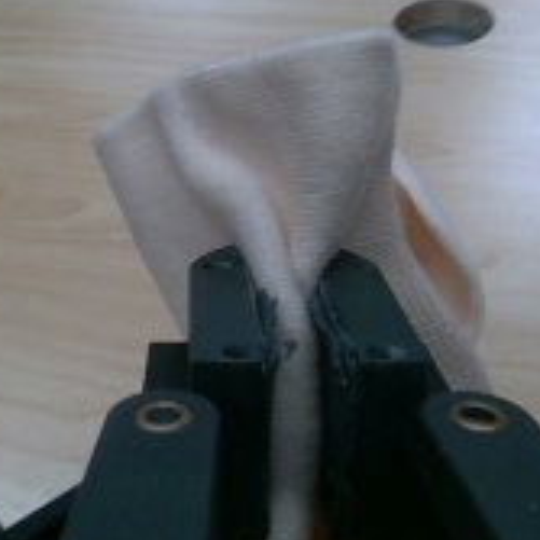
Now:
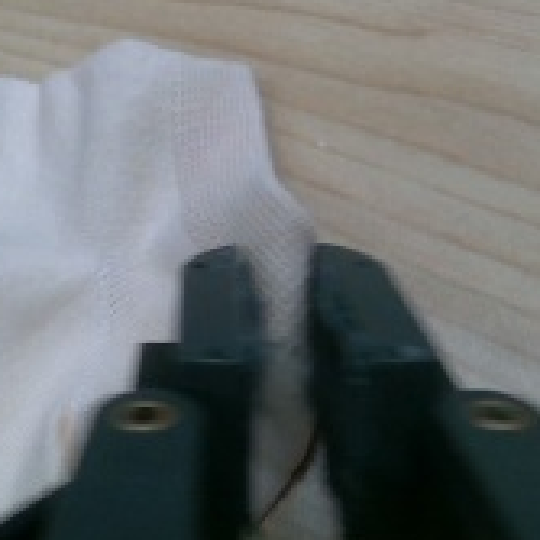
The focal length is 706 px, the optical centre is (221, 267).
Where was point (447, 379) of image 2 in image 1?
on the gripper
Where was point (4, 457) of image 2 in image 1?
out of view
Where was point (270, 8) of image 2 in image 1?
out of view
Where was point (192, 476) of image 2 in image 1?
on the gripper
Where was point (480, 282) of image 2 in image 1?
out of view
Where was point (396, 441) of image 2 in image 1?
on the gripper
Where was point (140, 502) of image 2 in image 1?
on the gripper
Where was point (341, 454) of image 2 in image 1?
on the gripper
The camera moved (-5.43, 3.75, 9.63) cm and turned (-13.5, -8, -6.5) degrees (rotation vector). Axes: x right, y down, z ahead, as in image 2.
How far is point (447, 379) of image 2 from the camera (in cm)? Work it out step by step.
Same point in image 1: it moves with the camera, so can't triangulate
Estimated depth ≈ 7.4 cm
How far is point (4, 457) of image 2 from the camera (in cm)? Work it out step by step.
Same point in image 1: out of view, so can't triangulate
Estimated depth ≈ 9.2 cm
